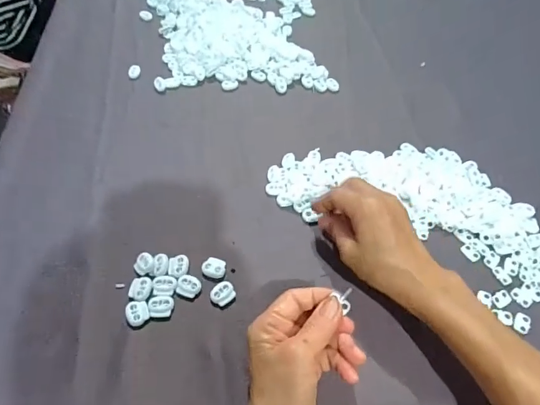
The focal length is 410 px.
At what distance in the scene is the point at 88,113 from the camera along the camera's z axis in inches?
20.02

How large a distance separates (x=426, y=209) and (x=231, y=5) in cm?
44.9

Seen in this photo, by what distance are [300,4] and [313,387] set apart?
0.606m

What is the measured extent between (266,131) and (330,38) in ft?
0.743

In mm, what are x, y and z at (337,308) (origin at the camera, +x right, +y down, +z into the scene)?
(51, 81, 312)

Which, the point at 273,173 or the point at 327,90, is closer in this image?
the point at 273,173

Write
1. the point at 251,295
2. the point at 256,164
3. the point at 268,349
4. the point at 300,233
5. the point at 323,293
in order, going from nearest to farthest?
the point at 268,349, the point at 323,293, the point at 251,295, the point at 300,233, the point at 256,164

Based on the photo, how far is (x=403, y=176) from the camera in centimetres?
44.9

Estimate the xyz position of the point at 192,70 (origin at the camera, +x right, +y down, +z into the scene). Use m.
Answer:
(-0.105, -0.180, 0.557)

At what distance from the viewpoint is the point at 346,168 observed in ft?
1.509

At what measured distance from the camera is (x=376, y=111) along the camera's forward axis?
0.527m

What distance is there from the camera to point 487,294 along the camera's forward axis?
383 millimetres

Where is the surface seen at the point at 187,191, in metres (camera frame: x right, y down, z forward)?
(-0.089, -0.012, 0.441)

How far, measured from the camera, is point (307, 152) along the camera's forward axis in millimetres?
477

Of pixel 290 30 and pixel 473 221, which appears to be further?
pixel 290 30

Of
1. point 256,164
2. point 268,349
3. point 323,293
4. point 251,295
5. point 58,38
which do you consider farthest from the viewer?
point 58,38

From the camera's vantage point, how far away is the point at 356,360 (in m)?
0.295

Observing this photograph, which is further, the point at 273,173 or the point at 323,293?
the point at 273,173

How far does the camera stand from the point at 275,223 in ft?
1.385

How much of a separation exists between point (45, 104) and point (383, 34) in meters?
0.490

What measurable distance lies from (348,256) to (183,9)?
1.662ft

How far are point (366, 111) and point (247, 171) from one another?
183 mm

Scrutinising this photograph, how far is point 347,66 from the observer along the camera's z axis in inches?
22.84
